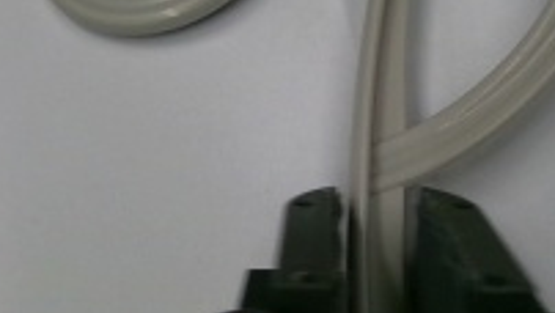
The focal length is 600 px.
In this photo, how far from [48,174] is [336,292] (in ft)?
0.28

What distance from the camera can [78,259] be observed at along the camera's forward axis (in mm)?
124

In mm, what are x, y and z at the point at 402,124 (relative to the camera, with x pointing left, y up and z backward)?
(-20, 5, -96)

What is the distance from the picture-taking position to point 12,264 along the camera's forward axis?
0.414ft

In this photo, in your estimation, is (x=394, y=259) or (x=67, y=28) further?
(x=67, y=28)

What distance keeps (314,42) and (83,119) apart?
0.06m

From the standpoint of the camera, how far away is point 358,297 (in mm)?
88

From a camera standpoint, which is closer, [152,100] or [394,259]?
[394,259]

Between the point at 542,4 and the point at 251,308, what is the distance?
7.7cm

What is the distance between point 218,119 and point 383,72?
0.138 ft

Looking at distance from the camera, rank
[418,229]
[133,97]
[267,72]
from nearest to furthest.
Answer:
[418,229] → [267,72] → [133,97]

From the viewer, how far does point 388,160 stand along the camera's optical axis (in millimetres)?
93

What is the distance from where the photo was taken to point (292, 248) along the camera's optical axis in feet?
0.26

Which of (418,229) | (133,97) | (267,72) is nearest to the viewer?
(418,229)

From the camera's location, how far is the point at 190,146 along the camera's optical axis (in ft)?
0.42

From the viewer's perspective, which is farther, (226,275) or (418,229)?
(226,275)

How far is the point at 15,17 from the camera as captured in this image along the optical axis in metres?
0.15

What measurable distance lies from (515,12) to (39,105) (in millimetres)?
104

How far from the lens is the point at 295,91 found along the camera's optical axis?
10.9cm

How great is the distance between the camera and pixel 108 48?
129mm

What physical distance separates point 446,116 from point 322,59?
0.03 m

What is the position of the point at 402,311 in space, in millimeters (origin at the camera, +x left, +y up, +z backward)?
(-19, -23, -86)

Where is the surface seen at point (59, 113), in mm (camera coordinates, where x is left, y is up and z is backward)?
(49, 9, -139)
